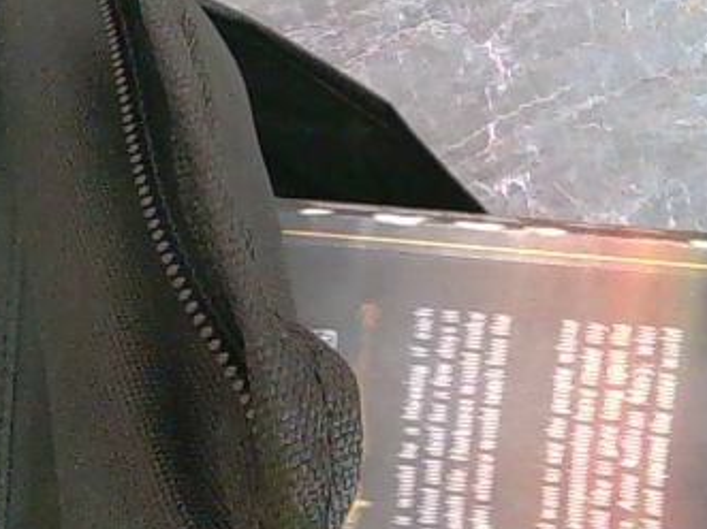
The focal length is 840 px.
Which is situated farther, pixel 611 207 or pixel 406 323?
pixel 611 207

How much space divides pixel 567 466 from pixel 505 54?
0.301m

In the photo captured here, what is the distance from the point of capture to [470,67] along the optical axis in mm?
452

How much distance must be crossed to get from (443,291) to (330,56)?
0.786 ft

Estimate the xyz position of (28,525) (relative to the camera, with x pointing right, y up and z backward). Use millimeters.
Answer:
(-88, -71, -218)

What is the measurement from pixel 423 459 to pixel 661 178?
0.347m

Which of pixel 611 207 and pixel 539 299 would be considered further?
pixel 611 207

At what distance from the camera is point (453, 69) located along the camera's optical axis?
1.468 feet

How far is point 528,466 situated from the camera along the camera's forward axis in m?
0.208

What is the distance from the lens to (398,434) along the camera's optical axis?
206 millimetres

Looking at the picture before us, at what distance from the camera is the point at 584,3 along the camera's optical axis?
0.484m

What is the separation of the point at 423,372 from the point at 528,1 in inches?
12.64

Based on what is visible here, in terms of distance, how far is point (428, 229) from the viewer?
0.685ft

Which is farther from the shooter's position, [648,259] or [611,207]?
[611,207]

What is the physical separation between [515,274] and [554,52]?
0.979 ft

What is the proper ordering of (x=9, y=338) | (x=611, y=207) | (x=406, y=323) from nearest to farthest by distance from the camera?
(x=406, y=323)
(x=9, y=338)
(x=611, y=207)

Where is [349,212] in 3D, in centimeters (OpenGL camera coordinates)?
(-0.1, 1.3, -20.9)

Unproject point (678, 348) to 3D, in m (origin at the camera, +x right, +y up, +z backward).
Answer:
(0.078, -0.021, -0.211)

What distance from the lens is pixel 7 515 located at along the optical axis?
0.218m

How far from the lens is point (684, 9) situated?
514 mm

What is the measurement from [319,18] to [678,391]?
27.4 cm

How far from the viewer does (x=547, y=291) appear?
0.687 feet

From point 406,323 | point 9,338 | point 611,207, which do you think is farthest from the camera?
point 611,207
